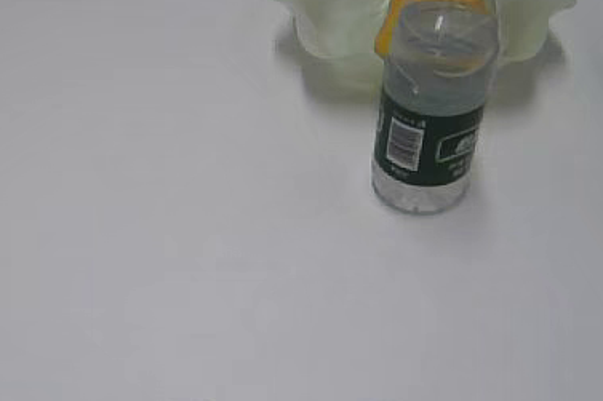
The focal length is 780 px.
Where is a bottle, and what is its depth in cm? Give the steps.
Position in the image: (443, 50)
Opposite edges: (388, 52), (494, 63)
Size in pixels = √((494 − 388)² + (63 − 52)²) = 107 px
True size ≈ 5.4 cm
Depth = focal length × true size / size in pixels = 780 × 5.4 / 107 = 39.4 cm
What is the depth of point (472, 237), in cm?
46.0
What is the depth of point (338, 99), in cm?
54.6
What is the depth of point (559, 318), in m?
0.42
